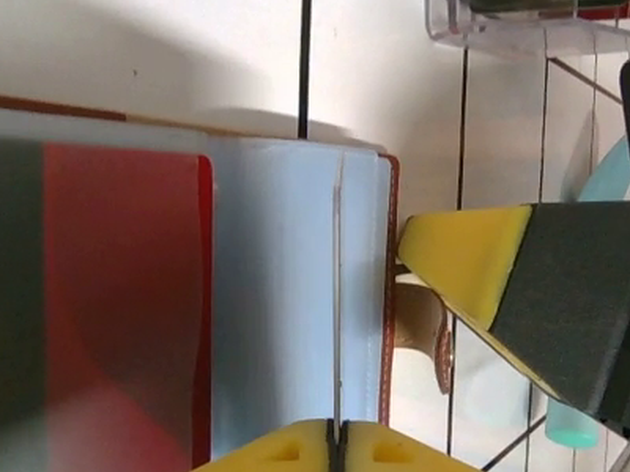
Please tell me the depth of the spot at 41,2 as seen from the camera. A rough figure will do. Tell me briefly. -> 11 cm.
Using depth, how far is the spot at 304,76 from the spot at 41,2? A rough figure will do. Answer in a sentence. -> I get 7 cm.
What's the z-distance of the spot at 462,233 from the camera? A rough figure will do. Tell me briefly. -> Approximately 18 cm.
